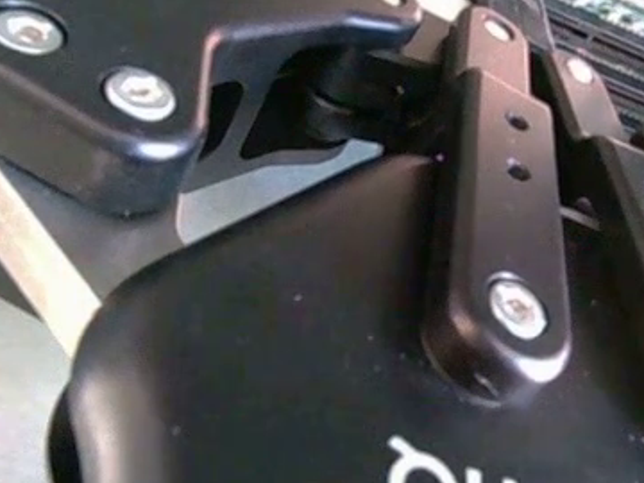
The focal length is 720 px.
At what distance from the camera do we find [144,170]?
0.070 metres

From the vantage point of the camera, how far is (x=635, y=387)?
6.7 centimetres

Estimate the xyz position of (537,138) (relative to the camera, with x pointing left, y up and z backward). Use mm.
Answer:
(-27, 13, -87)

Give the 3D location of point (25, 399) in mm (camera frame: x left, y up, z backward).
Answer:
(46, -25, -119)

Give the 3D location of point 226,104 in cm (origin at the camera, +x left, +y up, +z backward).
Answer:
(1.3, 1.8, -9.7)

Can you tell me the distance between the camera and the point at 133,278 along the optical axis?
63 mm

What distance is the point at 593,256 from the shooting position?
0.082m

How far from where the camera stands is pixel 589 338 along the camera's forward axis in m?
0.070

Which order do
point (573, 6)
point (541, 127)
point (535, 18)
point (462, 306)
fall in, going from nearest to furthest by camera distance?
point (462, 306)
point (541, 127)
point (535, 18)
point (573, 6)

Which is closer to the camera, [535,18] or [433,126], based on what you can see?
[433,126]

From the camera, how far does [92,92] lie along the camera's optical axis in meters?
0.071

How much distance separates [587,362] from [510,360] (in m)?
0.014

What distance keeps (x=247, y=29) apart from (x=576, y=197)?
1.89 inches

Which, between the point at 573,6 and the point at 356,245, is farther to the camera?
the point at 573,6

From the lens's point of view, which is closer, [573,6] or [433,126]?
[433,126]

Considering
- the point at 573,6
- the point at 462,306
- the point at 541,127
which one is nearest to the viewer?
the point at 462,306

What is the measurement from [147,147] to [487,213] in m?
0.033

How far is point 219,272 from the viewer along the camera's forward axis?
63 mm

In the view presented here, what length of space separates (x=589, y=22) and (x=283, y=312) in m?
0.119

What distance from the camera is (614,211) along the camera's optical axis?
0.084 metres

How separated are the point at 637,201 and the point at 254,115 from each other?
53 millimetres

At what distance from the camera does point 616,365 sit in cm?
6.9
